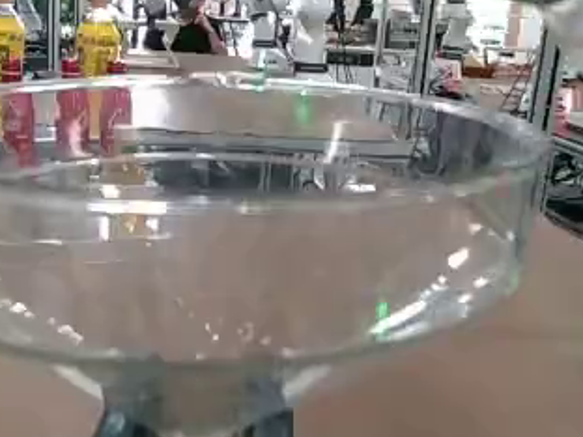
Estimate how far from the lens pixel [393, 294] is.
0.099 meters.
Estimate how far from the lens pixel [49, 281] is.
0.093 meters.
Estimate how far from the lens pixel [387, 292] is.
0.098 meters.
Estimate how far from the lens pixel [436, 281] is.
0.101 meters.
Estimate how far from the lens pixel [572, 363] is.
0.864 meters.
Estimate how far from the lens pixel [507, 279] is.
0.110 meters.
